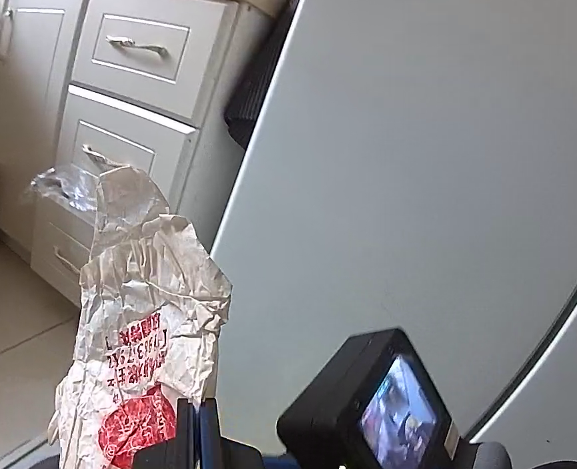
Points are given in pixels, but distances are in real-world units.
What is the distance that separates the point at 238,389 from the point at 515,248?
382 mm

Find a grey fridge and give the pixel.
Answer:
[459, 174]

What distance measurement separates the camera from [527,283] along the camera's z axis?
355 mm

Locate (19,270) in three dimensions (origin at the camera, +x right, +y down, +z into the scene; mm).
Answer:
(-682, 73, 890)

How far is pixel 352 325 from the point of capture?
1.437 feet

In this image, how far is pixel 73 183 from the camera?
28.02 inches

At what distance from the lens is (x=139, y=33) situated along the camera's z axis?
2.041ft

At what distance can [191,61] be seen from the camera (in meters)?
0.601

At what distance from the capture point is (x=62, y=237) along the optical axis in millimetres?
739

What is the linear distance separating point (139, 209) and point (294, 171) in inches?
11.61

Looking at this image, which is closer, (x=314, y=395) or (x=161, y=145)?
(x=314, y=395)

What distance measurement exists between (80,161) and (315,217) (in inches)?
21.23

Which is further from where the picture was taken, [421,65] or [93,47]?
[93,47]

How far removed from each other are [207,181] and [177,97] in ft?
0.522

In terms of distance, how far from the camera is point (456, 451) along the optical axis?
0.159 m

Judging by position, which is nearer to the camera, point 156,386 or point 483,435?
point 156,386

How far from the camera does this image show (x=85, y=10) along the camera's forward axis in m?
0.653

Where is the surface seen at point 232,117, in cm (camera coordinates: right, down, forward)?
(-8.4, -19.2, 65.3)
